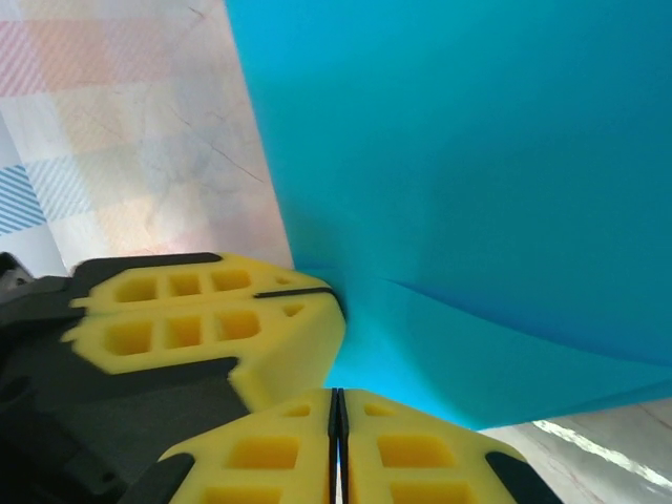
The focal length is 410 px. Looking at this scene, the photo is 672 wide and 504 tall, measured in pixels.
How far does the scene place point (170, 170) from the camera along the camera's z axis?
0.179 metres

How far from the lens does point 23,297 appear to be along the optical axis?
0.103m

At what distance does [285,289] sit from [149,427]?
46 mm

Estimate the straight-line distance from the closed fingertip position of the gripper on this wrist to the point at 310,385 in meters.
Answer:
0.015

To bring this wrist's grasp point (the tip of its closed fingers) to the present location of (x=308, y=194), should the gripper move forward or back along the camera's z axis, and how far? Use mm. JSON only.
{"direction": "forward", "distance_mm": 21}

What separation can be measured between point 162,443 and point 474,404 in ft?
0.229

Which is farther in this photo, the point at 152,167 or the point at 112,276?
the point at 152,167

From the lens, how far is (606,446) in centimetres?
7.6

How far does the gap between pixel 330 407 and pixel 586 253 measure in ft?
0.171

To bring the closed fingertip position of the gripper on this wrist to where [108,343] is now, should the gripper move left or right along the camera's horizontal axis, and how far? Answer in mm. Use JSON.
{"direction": "left", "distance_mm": 52}

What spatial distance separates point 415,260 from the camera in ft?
0.306

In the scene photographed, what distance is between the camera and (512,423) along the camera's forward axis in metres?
0.089

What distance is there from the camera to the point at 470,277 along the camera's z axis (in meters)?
0.084

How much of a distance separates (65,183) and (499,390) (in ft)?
1.314

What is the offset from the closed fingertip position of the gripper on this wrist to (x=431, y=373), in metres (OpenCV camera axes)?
(0.023, -0.005, 0.010)

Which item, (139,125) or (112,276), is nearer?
(112,276)

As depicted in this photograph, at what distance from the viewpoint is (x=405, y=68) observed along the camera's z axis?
0.078 meters

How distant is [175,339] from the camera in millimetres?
99

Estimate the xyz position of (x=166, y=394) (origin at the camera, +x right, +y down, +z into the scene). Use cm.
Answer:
(-3.3, 2.8, 8.2)

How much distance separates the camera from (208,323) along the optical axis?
0.099 meters

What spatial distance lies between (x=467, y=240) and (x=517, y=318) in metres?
0.018

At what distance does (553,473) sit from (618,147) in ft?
0.226

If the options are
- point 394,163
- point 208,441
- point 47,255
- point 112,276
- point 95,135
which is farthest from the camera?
point 47,255

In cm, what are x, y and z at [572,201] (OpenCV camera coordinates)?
(3.8, -0.8, 6.5)

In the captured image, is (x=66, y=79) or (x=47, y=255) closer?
(x=66, y=79)

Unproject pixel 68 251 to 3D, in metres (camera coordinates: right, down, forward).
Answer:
(-0.324, -0.003, 0.506)

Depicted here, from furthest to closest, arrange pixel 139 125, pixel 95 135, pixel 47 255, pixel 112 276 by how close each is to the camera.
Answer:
pixel 47 255 → pixel 95 135 → pixel 139 125 → pixel 112 276
